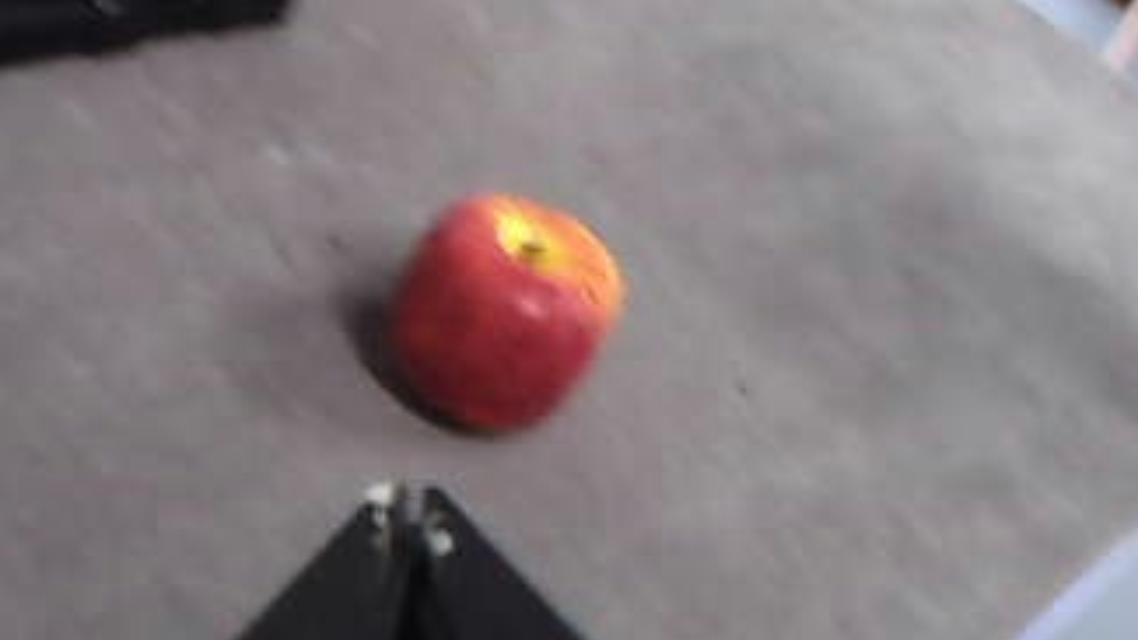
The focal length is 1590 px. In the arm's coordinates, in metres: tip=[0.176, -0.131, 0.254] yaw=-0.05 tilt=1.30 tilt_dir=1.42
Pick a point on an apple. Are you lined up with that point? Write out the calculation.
Apple: pixel (509, 292)
Spot straight below the gripper: below the picture
Gap right in the picture ~ 0.101 m
Gap up in the picture ~ 0.289 m
Picture right, in the arm's axes = (cos(yaw), sin(yaw)) = (cos(-0.05), sin(-0.05)) = (0.999, -0.050)
Picture up, in the arm's axes = (-sin(yaw), cos(yaw)) = (0.050, 0.999)
Move = gap right * picture right + gap up * picture up = 0.101 * (0.999, -0.050) + 0.289 * (0.050, 0.999) = (0.115, 0.284) m
New position = tip + move = (0.176, -0.131) + (0.115, 0.284) = (0.291, 0.153) m
Distance to move = sqrt(0.115**2 + 0.284**2) = 0.306 m
Lined up (within 0.02 m)? 0.306 >= 0.02, so no
